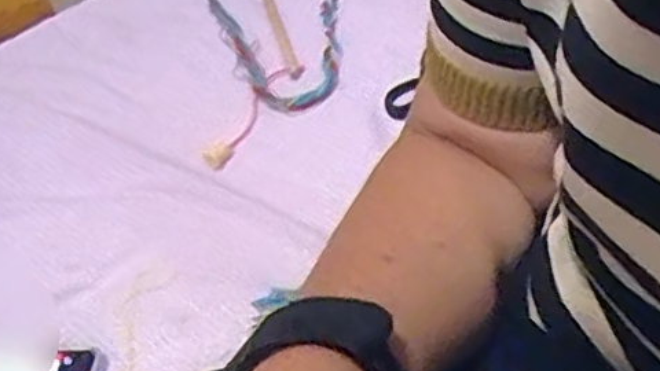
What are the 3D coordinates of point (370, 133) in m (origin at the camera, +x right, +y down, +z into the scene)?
(0.030, -0.037, 0.598)

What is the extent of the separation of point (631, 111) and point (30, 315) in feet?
1.332

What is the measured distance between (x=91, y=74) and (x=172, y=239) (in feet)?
0.777

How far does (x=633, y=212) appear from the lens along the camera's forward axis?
201 millimetres

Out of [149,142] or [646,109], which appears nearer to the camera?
[646,109]

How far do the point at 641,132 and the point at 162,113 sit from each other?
0.498 metres

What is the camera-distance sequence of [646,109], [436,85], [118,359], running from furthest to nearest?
[118,359]
[436,85]
[646,109]

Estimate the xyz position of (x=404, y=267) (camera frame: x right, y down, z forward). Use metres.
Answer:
(0.027, 0.029, 0.288)

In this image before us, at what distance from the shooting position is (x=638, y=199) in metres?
0.199

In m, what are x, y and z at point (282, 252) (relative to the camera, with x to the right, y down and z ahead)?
(-0.030, 0.043, 0.535)

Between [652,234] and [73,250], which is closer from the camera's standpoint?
[652,234]

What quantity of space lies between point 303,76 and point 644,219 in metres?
0.466

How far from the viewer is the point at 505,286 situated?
0.318m

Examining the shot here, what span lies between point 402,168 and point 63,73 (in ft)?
1.538

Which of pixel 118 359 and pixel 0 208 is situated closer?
pixel 118 359

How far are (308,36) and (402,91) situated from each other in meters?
0.109

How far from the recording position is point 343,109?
613 mm

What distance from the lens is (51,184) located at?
0.593 metres

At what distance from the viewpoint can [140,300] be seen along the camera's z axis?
0.499 meters

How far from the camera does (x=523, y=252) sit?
325 millimetres

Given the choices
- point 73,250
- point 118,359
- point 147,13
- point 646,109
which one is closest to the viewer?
point 646,109

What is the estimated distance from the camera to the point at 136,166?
1.977 ft

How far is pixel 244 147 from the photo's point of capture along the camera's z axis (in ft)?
1.970
